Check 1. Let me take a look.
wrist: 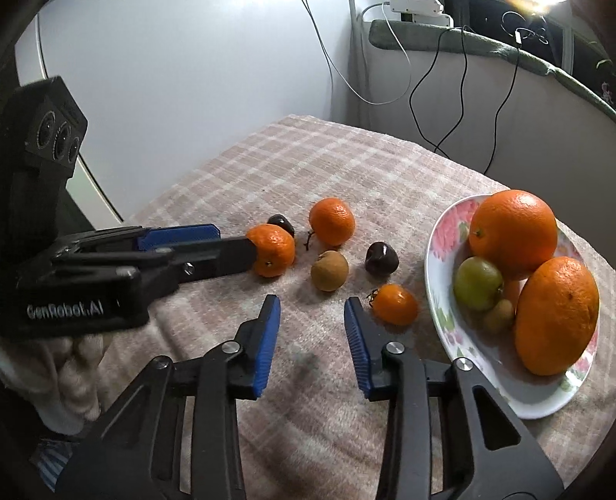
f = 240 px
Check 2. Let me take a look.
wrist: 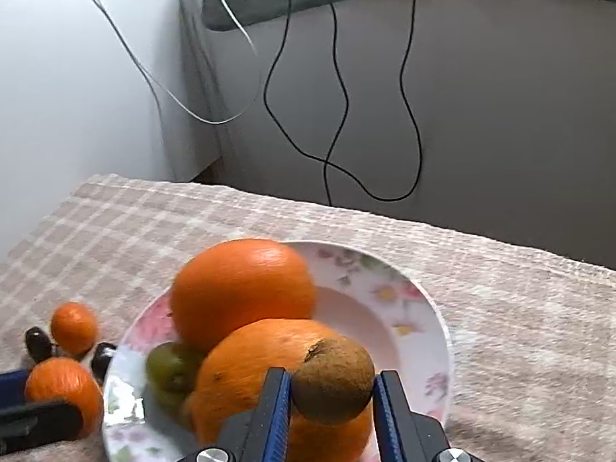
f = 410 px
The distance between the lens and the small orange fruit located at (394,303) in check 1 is 13.1 cm.
